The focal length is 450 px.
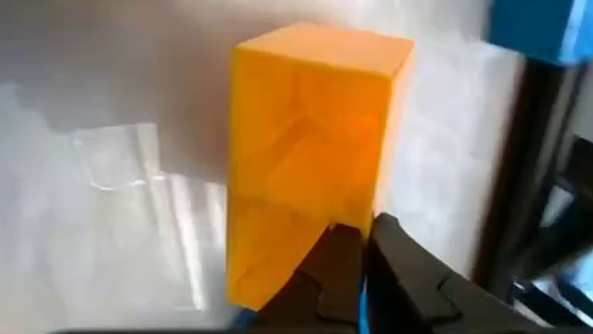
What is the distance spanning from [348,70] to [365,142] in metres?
0.01

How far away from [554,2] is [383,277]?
120 mm

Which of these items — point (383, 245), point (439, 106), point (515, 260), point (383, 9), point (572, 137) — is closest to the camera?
point (383, 245)

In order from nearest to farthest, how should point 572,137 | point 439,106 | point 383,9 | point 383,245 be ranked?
point 383,245, point 383,9, point 439,106, point 572,137

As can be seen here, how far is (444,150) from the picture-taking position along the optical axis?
0.610ft

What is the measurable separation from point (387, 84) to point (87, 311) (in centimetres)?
11.6

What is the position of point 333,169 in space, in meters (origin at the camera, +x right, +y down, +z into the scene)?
(0.007, 0.000, 0.090)

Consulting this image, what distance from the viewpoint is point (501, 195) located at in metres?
0.22

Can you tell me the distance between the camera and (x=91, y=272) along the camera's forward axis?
0.14 m

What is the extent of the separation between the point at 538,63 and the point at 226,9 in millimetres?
139

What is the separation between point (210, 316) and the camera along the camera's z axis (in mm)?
166

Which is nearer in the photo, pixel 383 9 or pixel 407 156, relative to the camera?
pixel 383 9

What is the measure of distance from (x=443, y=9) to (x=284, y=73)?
0.09m

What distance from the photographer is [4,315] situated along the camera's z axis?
0.13 meters

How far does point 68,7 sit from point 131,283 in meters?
0.08

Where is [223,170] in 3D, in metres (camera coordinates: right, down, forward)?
(-0.022, 0.001, 0.140)

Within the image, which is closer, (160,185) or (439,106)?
(160,185)

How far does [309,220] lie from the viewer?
0.315 feet

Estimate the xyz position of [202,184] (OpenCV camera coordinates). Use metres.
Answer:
(-0.029, 0.005, 0.139)

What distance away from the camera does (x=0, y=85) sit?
0.10 metres

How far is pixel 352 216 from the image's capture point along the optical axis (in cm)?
9.3

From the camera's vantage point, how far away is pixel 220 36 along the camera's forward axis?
12.1 centimetres

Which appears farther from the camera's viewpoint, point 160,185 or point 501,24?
point 501,24
